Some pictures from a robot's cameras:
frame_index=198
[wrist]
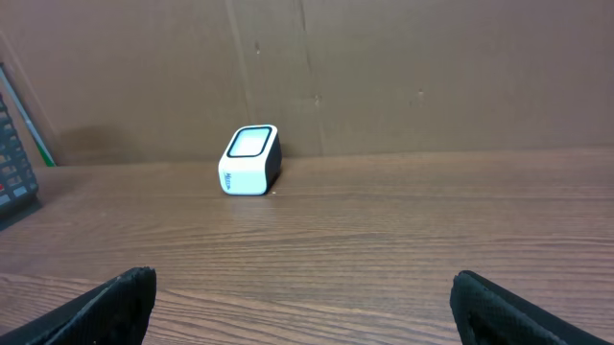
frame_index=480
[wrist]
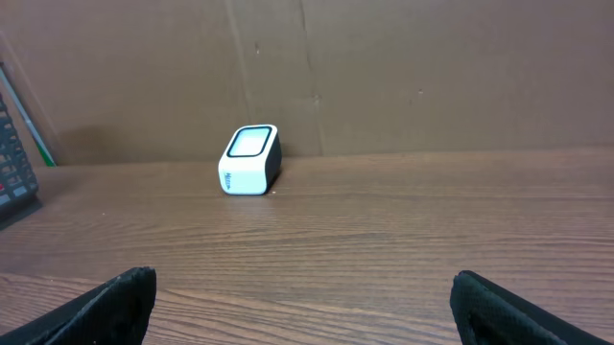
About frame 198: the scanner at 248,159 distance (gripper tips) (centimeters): 45
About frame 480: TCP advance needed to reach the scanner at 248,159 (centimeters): 42
